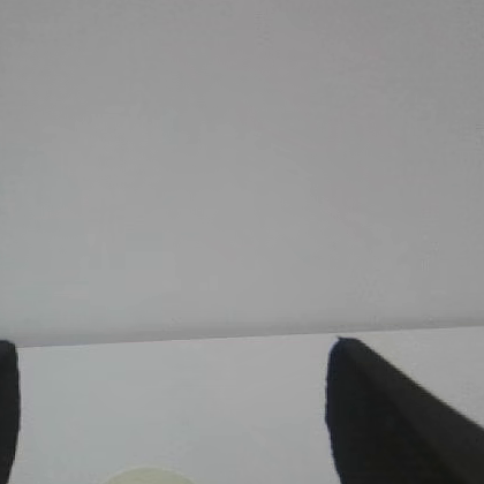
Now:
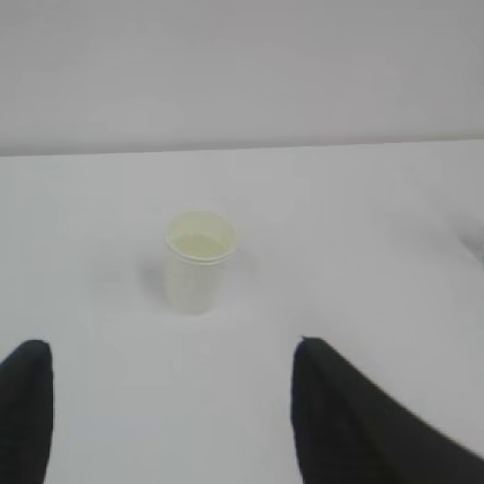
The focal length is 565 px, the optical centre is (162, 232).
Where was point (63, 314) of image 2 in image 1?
out of view
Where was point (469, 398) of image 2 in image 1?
out of view
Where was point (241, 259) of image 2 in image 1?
out of view
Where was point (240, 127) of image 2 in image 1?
[205, 310]
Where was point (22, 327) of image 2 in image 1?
out of view
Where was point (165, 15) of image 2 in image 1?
[96, 156]
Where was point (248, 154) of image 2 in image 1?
[217, 348]
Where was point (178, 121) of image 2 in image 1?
[117, 301]
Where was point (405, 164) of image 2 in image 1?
[432, 362]
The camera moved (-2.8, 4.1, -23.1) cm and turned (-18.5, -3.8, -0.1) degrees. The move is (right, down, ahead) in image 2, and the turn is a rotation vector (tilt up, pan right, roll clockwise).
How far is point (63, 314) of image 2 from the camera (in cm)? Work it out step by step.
Same point in image 1: out of view, so can't triangulate
Estimated depth: about 53.6 cm
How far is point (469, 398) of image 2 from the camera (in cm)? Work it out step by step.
Same point in image 1: out of view, so can't triangulate
Estimated depth: about 50.2 cm
